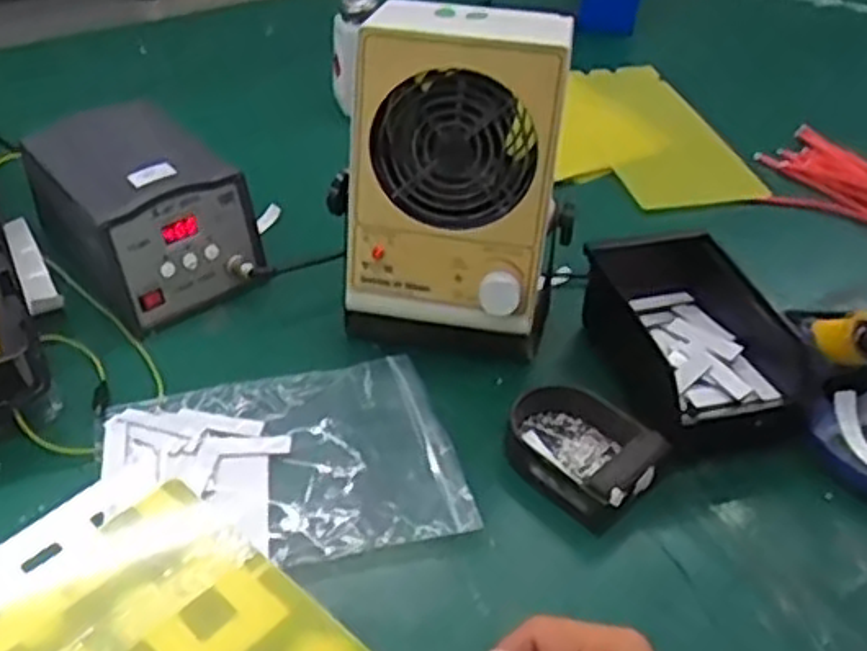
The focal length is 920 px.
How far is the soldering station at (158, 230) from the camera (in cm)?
77.1
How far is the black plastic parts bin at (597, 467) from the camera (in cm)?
62.9
